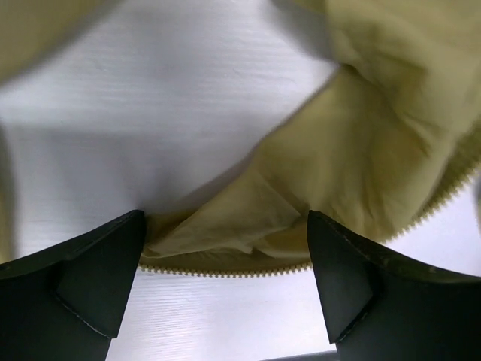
If grasping right here misses the zipper teeth at x=452, y=191, was the gripper too far to the left or right in the camera view?
Answer:
left
To fix the centring error on the zipper teeth at x=452, y=191, should the camera be rotated left or right?
Answer:
right
